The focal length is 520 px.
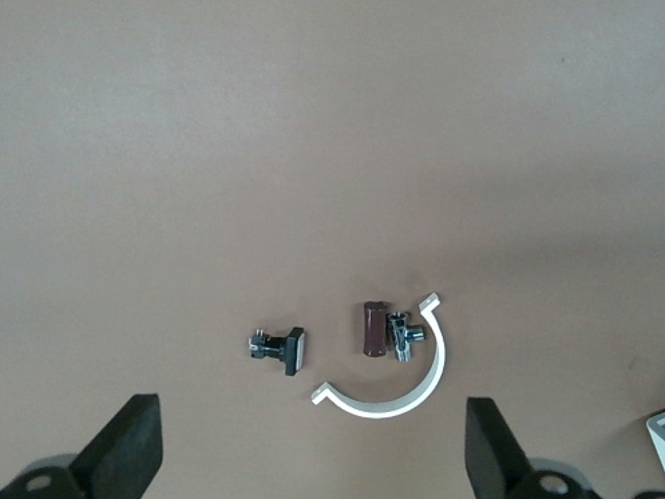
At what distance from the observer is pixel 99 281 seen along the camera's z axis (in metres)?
0.632

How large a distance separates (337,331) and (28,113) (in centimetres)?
43.8

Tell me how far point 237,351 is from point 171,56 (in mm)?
354

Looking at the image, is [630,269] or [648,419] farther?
[648,419]

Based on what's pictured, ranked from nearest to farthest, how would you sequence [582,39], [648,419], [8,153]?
[582,39] < [8,153] < [648,419]

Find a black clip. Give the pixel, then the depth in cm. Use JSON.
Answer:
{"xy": [277, 349], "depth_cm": 62.4}

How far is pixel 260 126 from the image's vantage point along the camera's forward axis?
1.933 feet

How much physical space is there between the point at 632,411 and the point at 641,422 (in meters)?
0.021

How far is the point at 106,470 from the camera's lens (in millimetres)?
121

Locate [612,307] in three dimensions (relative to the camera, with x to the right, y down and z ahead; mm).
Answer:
(344, 71, 630)

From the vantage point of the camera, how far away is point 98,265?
62.8 cm

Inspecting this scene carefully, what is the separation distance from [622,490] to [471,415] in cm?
70.1

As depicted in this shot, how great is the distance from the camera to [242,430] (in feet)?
2.204

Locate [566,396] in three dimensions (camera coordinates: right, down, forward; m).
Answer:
(0.298, 0.187, 0.656)

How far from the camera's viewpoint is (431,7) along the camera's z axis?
1.828 ft

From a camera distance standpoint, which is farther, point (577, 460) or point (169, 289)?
point (577, 460)

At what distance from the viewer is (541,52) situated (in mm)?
566

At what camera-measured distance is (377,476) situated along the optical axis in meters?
0.684
